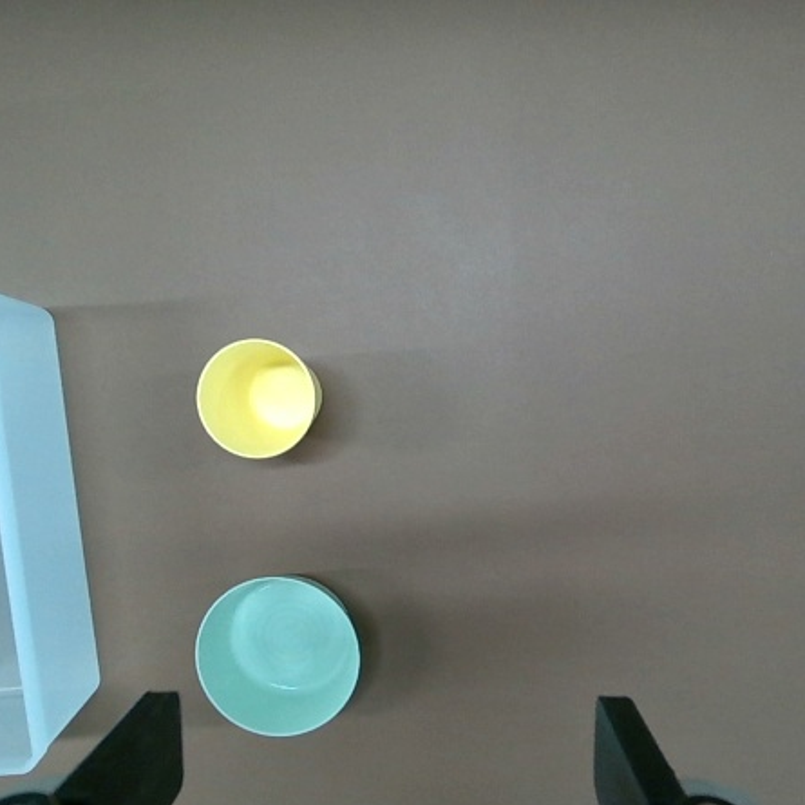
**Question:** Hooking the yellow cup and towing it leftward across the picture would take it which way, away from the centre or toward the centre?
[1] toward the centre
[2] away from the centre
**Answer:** 2

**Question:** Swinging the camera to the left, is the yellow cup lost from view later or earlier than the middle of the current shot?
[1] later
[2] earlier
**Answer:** 1

